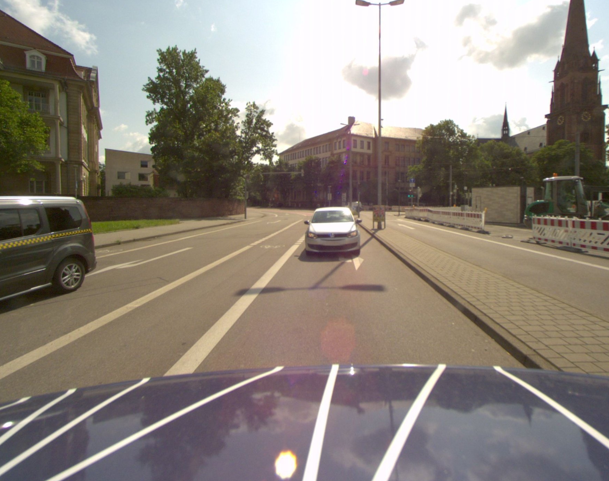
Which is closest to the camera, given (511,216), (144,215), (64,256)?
(64,256)

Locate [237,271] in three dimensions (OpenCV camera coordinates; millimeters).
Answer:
(-1677, 762, 8553)

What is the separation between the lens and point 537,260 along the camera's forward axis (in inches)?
337

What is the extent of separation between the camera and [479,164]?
63034 mm

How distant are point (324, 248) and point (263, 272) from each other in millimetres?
1906

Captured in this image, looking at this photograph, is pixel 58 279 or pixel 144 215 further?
pixel 144 215

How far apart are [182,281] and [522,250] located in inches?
429

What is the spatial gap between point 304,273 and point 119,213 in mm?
28086

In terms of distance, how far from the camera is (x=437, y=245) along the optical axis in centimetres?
1176

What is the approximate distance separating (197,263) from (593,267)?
11.1 meters

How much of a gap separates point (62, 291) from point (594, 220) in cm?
1688

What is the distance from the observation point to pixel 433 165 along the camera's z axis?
215 ft

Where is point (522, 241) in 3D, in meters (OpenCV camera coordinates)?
(9.67, 0.08, 13.06)

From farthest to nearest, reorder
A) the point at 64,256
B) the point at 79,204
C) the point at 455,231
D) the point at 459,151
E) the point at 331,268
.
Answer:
the point at 459,151 > the point at 79,204 > the point at 455,231 > the point at 331,268 > the point at 64,256

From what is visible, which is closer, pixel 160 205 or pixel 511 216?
pixel 511 216

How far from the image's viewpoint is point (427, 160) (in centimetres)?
7096

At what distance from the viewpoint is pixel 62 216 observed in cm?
647

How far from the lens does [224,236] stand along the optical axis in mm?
17974

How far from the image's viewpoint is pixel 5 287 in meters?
5.36

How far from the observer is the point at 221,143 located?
3688 cm

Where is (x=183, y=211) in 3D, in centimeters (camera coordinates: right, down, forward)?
(-1266, -328, 3521)

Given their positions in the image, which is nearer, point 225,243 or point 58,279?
point 58,279

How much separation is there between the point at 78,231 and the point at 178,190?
182 feet
